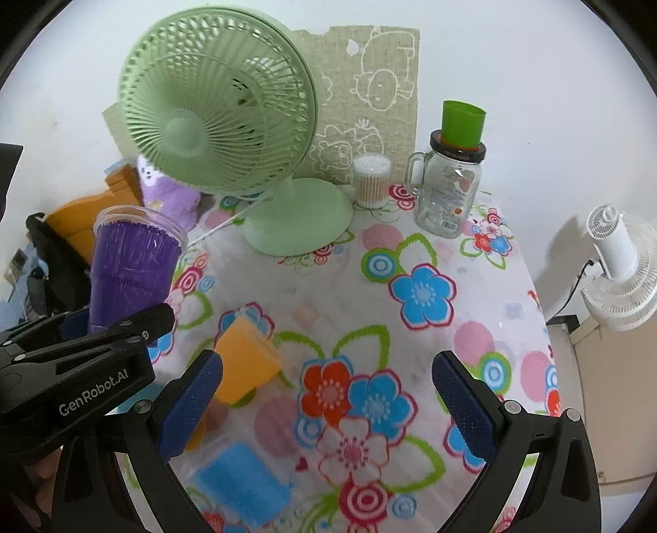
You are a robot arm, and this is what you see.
> I'm about to grab the cotton swab tub at pixel [372, 181]. How wide is it? Use a full sentence.
The real-world width of the cotton swab tub at pixel [372, 181] is close to 5.4 cm.
> Which would the camera see as farther away: the green desk fan at pixel [230, 123] or the cotton swab tub at pixel [372, 181]? Use a full sentence.
Of the green desk fan at pixel [230, 123] and the cotton swab tub at pixel [372, 181], the one with the larger depth is the cotton swab tub.
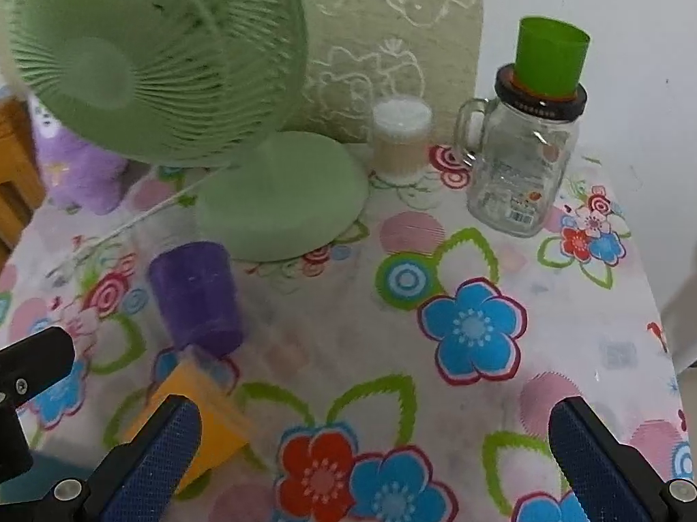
> I'm about to grab the small container at pixel [400, 141]. How wide is it? Use a full sentence.
The real-world width of the small container at pixel [400, 141] is close to 5.6 cm.
> Which would the camera see as farther away: the purple cup at pixel [199, 294] or the small container at pixel [400, 141]? Use a full sentence.
Of the purple cup at pixel [199, 294] and the small container at pixel [400, 141], the one with the larger depth is the small container.
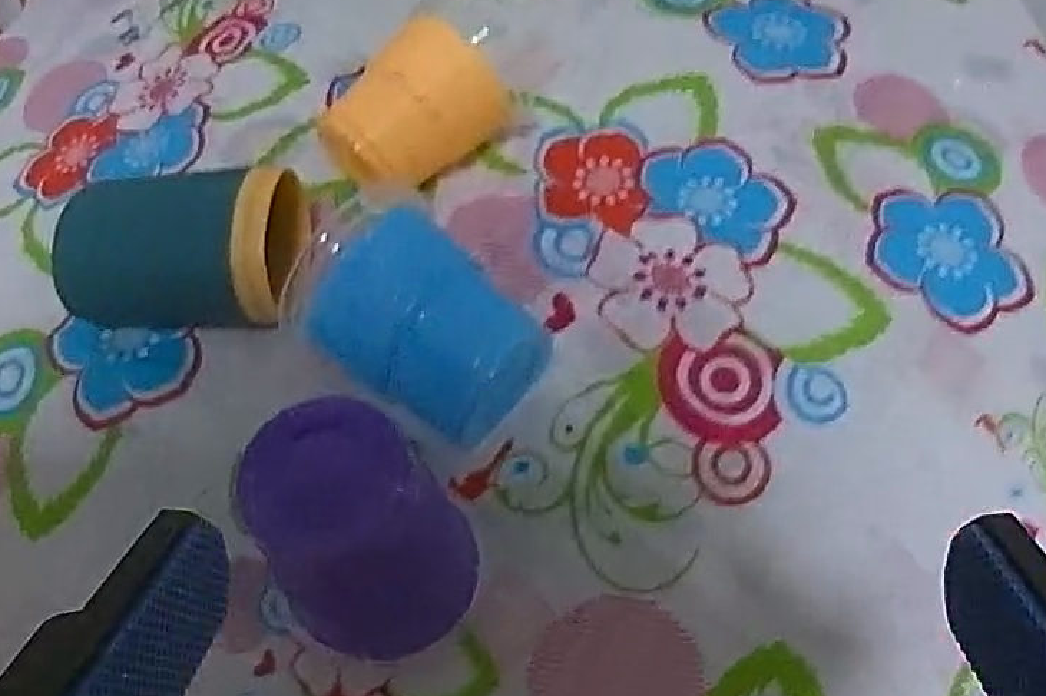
> I'm about to grab the orange cup at pixel [417, 102]. How wide is it? Use a full sentence.
The real-world width of the orange cup at pixel [417, 102] is close to 8.1 cm.
> Which would the camera see as farther away: the purple cup at pixel [357, 527] or the orange cup at pixel [417, 102]? Use a full sentence.
Of the purple cup at pixel [357, 527] and the orange cup at pixel [417, 102], the one with the larger depth is the orange cup.
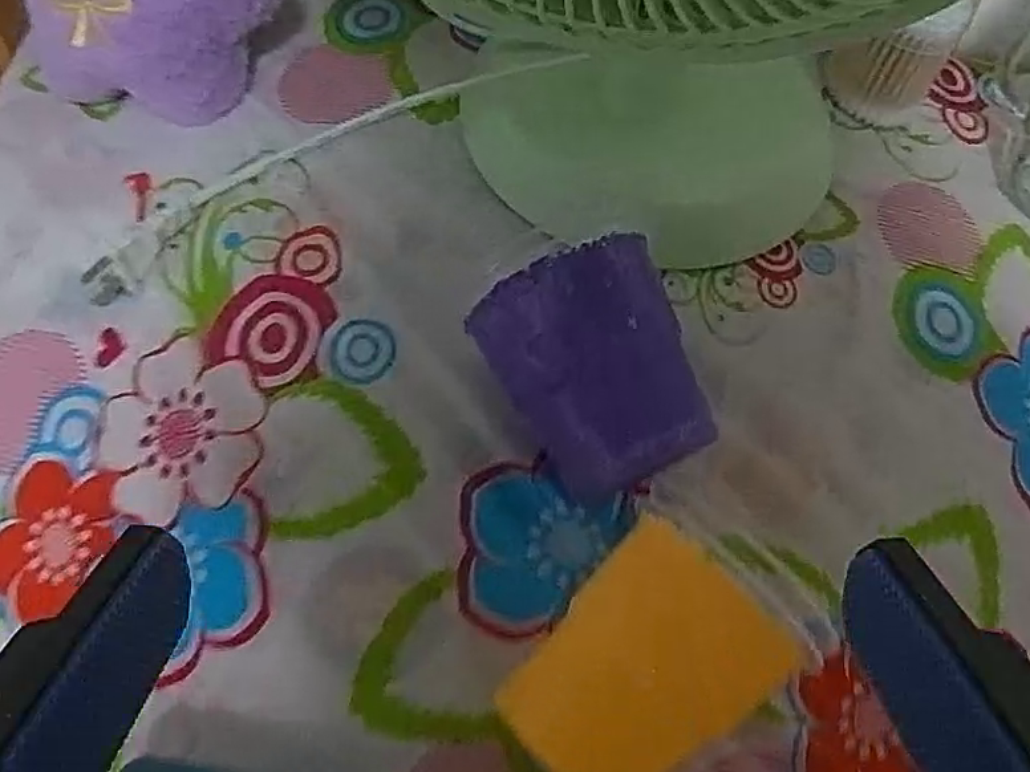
> I'm about to grab the purple cup at pixel [592, 366]. How wide is it? Use a full sentence.
The real-world width of the purple cup at pixel [592, 366] is close to 6.1 cm.
> Which would the camera see as farther away: the purple cup at pixel [592, 366] or the orange cup at pixel [643, 669]? Use a full sentence.
Of the purple cup at pixel [592, 366] and the orange cup at pixel [643, 669], the one with the larger depth is the purple cup.
